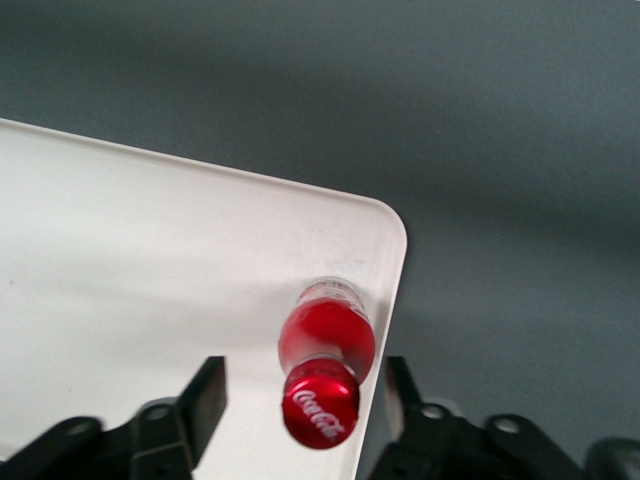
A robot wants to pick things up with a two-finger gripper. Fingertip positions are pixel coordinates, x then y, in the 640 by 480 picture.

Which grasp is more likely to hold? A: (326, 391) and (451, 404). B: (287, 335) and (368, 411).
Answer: B

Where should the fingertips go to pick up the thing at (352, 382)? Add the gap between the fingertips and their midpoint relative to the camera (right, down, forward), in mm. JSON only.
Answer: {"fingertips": [[263, 378], [382, 378]], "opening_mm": 49, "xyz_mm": [-1, 57, 158]}

